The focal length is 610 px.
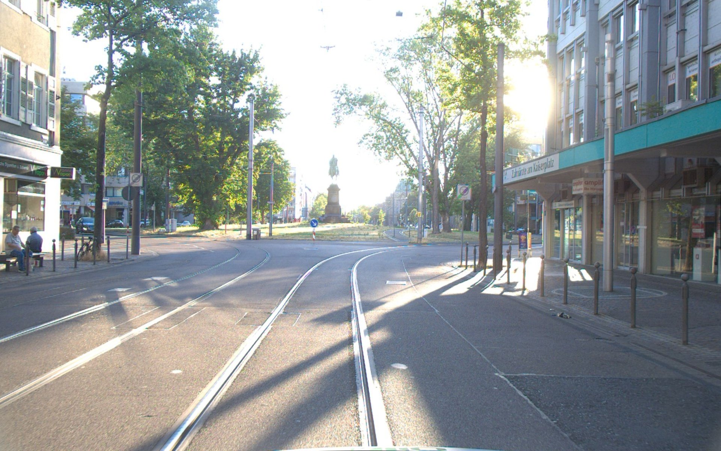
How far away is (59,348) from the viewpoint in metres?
7.27

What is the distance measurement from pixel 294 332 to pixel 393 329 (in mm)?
1465

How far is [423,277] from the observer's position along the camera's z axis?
60.3 feet

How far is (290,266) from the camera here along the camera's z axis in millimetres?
21502

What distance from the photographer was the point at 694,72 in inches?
705

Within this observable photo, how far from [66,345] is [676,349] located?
782 centimetres

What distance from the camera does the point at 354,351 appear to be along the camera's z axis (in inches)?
297

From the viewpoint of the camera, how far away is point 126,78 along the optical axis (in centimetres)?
2409

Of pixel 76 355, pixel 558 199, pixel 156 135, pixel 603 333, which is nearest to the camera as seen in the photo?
pixel 76 355

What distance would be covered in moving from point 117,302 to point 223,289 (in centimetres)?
285

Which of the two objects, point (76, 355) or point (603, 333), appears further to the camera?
point (603, 333)

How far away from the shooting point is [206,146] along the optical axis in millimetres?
60839

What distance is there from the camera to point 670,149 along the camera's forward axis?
1472cm

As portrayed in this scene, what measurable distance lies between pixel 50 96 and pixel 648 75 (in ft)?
81.2

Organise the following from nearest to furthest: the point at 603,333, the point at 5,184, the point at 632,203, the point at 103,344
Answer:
the point at 103,344
the point at 603,333
the point at 632,203
the point at 5,184

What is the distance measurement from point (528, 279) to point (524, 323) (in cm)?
825

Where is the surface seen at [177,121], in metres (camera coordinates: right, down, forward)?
(-17.85, -8.99, 57.24)

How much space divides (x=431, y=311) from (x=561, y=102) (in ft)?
67.5

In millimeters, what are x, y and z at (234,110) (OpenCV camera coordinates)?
(-13405, -10819, 61786)

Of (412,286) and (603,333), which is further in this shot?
(412,286)

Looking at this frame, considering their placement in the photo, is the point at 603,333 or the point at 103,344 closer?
the point at 103,344

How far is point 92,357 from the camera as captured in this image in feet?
22.5

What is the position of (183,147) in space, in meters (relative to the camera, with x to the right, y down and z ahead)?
(-18.23, -7.11, 60.59)
